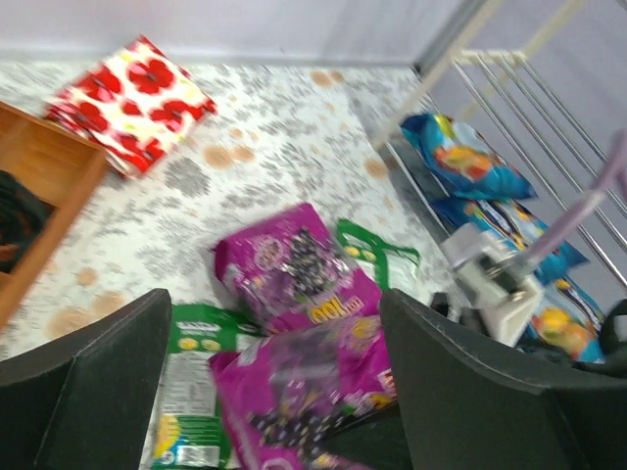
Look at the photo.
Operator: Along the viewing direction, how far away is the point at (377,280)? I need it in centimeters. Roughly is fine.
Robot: Looks like 54 centimeters.
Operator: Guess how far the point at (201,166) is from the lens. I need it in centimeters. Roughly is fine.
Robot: Maybe 55 centimeters.
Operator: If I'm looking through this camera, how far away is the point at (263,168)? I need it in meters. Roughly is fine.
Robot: 0.59 meters or so.
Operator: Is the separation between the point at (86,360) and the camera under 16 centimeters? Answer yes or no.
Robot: yes
